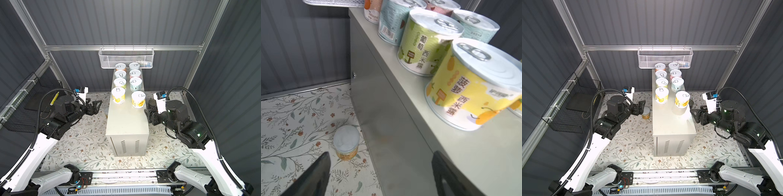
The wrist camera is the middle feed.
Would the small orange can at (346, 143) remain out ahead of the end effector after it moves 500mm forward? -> nope
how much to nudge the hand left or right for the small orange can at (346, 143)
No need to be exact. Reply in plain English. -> Estimate: 98mm to the left.
